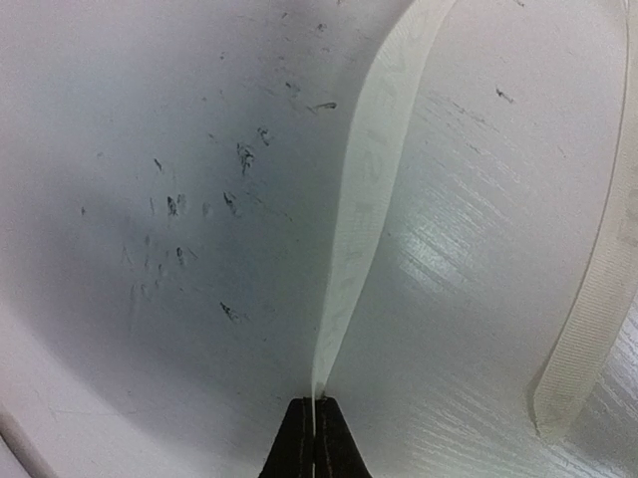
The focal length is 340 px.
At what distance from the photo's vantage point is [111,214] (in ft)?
0.314

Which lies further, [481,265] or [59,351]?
[59,351]

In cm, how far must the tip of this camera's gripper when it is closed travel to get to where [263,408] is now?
1.8

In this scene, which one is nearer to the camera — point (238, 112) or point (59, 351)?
point (238, 112)

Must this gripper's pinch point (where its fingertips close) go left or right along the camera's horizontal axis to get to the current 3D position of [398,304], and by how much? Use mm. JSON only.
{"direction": "right", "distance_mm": 20}

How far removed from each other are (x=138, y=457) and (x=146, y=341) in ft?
0.214

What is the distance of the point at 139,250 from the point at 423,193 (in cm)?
8.3

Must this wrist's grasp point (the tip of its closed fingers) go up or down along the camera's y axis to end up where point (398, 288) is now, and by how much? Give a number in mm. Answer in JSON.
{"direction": "up", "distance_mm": 39}

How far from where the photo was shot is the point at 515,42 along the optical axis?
0.229 feet

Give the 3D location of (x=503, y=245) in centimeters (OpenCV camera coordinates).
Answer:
(5.0, 0.2, 8.0)

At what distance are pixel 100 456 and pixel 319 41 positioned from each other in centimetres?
19.1

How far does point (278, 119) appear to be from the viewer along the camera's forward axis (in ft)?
0.273

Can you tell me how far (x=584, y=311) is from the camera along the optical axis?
78 millimetres

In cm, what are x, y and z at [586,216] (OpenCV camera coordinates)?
(7.6, -0.6, 7.4)

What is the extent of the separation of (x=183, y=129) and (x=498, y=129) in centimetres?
8.4

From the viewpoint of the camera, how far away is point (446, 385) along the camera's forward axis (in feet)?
0.290

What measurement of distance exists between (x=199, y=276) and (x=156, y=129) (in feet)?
0.145

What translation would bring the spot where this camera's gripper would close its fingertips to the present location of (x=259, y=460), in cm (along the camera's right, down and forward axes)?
(-2.1, 2.7, 0.9)

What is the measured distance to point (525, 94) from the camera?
0.237 ft

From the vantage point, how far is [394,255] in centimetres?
8.5

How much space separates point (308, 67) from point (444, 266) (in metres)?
0.061

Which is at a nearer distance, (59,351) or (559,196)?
(559,196)

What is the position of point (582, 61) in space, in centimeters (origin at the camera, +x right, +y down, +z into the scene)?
(7.7, -5.0, 6.7)

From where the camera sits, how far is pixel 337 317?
8.9 cm

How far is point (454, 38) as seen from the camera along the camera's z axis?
0.073m
